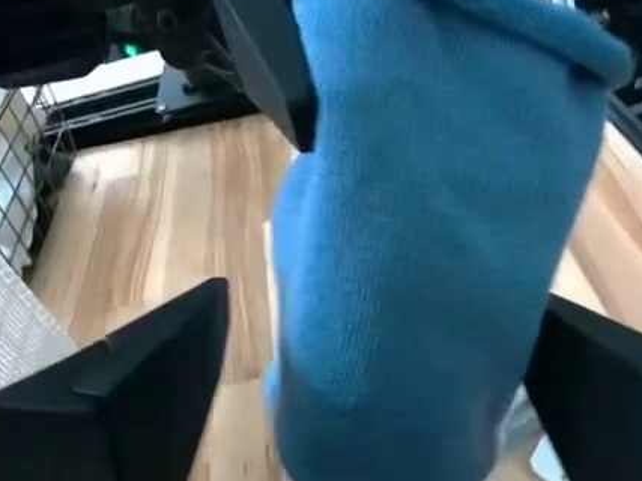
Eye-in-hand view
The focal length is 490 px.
What's the gripper-frame vertical offset between the gripper's line and the cloth at [444, 178]? (in m)
=> Approximately 0.038 metres up.
How far should the hand move laterally to line up with the cloth at [444, 178]? (in m)
=> My estimate is 0.007 metres right.
